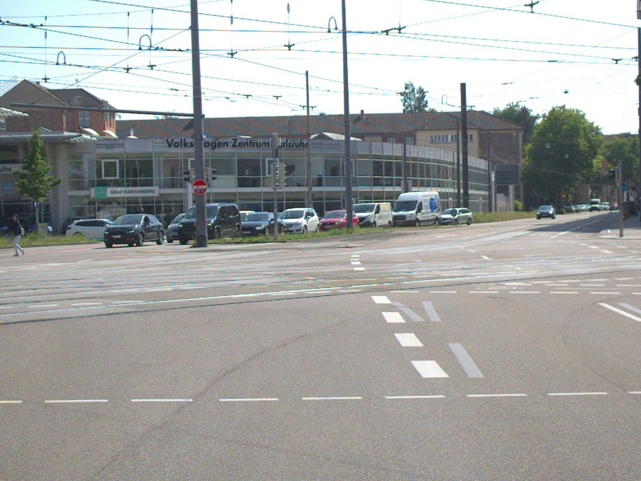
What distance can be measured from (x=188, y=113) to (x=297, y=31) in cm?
2595

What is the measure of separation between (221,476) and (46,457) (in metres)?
1.29

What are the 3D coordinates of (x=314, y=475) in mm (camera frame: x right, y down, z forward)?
(-34, 1361, 8035)

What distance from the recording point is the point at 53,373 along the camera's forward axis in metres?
13.2

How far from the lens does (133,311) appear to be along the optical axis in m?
20.3

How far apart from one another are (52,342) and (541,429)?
778 centimetres

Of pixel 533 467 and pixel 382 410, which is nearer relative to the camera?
pixel 533 467

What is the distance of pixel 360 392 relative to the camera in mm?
11984

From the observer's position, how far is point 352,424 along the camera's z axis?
10256mm

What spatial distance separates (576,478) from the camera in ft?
26.4

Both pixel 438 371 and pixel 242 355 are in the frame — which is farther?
pixel 242 355

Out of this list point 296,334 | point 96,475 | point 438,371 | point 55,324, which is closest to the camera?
point 96,475

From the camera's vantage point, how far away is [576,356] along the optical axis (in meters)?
14.9

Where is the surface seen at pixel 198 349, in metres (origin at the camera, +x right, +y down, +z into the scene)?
(-1.37, 1.22, 15.51)

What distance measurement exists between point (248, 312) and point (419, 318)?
8.49 ft

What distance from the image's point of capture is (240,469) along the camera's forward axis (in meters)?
8.34

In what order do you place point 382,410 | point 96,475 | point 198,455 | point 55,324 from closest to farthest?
point 96,475 < point 198,455 < point 382,410 < point 55,324

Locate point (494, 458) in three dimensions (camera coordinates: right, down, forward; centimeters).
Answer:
(110, 137, 871)

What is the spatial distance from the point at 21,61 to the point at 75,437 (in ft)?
86.4

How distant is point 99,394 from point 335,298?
11207 millimetres

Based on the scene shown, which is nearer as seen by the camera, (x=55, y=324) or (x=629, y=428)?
(x=629, y=428)

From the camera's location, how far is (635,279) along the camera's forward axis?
27322 millimetres

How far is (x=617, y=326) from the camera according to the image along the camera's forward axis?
1835 cm
